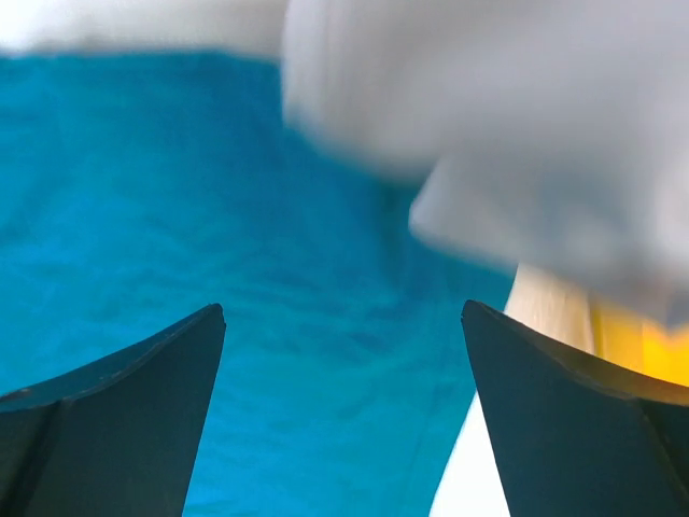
Input: What is the depth value of the pale cloth located at (506, 119)? [cm] Round it.
Output: 15 cm
Input: Let me know whether point (633, 163) is farther from the camera than 20 cm. Return a boolean.
Output: false
Input: How far from the camera would you say point (285, 490) is? [cm] Round it.
Output: 29 cm
Input: Let me know the depth of point (516, 447). [cm] Round it.
Output: 11 cm
Input: distance camera point (86, 483)
[cm] Round it.
Output: 7 cm
Input: Measure how much further back point (410, 467) is relative to point (607, 469). [cm] Round it.
Output: 19 cm
